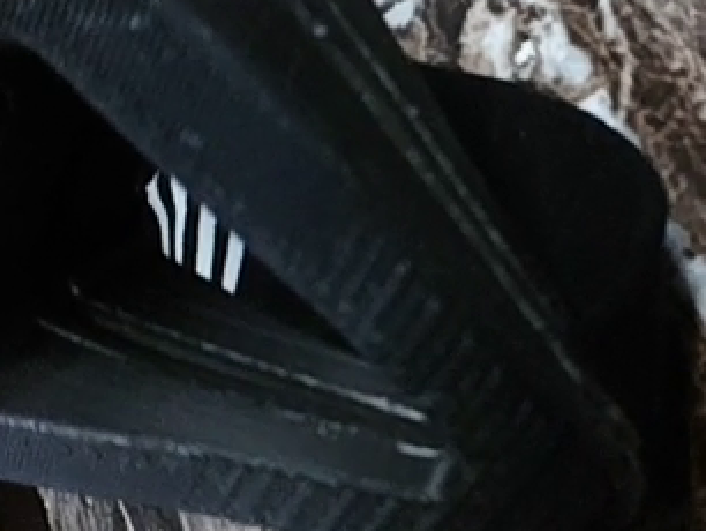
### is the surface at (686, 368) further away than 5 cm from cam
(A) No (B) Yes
(B)

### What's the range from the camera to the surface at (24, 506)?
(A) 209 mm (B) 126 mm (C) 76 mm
(B)

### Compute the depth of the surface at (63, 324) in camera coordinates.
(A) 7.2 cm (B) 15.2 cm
(A)

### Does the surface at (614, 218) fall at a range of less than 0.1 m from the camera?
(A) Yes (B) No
(A)

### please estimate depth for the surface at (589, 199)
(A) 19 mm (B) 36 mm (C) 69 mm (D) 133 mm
(C)

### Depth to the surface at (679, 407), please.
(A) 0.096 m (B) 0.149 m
(A)

